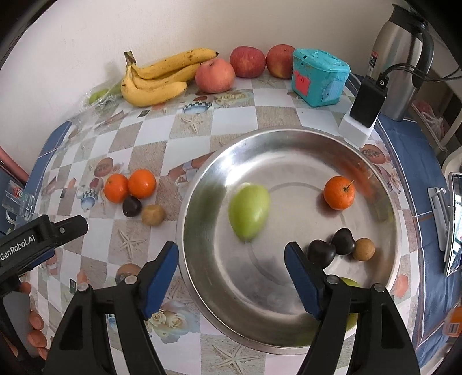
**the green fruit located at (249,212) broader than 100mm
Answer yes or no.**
no

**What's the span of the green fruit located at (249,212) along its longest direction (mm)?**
57mm

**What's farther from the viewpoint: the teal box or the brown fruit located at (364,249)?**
the teal box

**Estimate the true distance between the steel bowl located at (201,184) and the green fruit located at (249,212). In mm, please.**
55mm

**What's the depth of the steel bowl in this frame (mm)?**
175mm

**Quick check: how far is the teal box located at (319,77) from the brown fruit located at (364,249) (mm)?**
234mm

